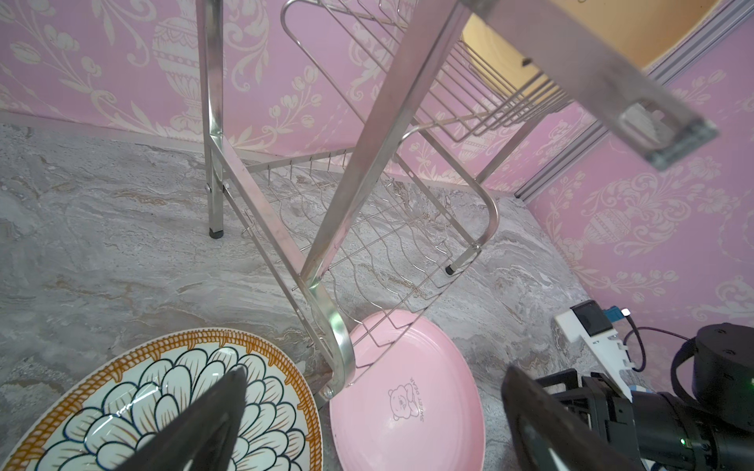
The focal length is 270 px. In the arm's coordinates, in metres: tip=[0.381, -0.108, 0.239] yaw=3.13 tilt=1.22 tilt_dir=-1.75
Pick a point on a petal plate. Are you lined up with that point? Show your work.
Petal plate: at (163, 399)
Going straight down, the gripper lands at: (269, 444)
Offset right in the image ~ -0.097 m
Offset up in the image ~ 0.027 m
Image right, in the arm's axes = (cos(yaw), sin(yaw)) = (cos(3.13), sin(3.13)) = (-1.000, 0.012)
Image up, in the arm's axes = (-sin(yaw), cos(yaw)) = (-0.012, -1.000)
Move = offset right * image right + offset up * image up = -0.097 * (-1.000, 0.012) + 0.027 * (-0.012, -1.000) = (0.097, -0.028) m
New position = tip + move = (0.381, -0.108) + (0.097, -0.028) = (0.478, -0.136) m
Length of the move = sqrt(0.097**2 + (-0.028)**2) = 0.101 m
Lined up (within 0.02 m)? 0.101 >= 0.02, so no
